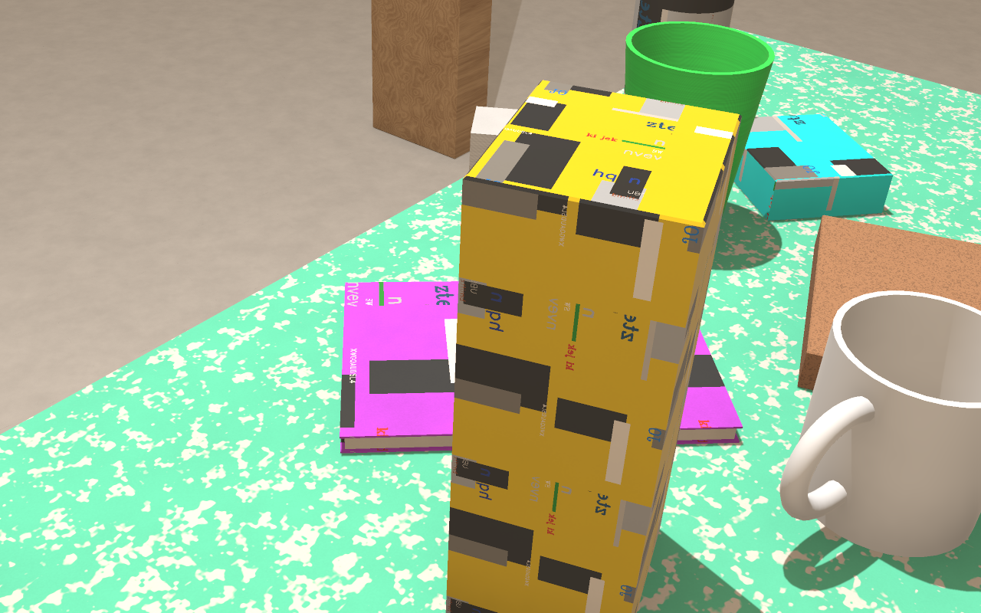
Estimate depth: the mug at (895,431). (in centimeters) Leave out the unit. 38.3
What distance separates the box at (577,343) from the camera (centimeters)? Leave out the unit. 29.1
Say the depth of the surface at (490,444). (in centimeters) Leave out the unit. 32.1
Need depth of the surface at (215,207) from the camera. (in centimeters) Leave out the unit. 238.6
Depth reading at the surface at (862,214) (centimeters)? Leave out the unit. 64.5
